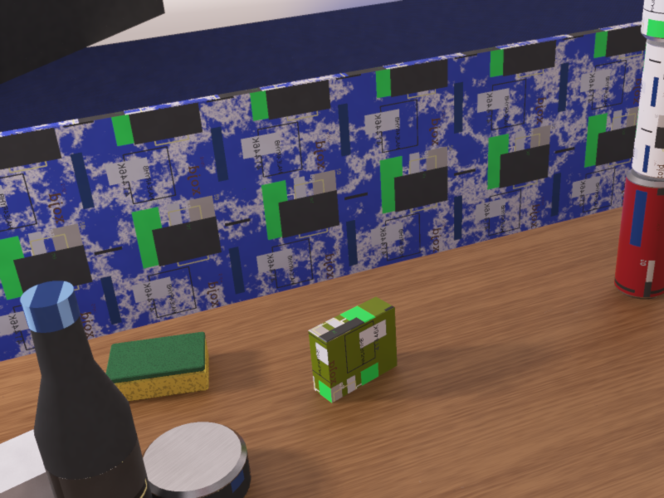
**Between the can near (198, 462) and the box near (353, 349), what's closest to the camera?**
Closer: the can

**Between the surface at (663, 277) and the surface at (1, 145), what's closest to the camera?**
Closer: the surface at (663, 277)

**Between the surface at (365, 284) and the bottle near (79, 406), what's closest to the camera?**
Closer: the bottle near (79, 406)

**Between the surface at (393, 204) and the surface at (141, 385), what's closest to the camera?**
Closer: the surface at (141, 385)

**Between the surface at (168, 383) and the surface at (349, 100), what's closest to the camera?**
Closer: the surface at (168, 383)

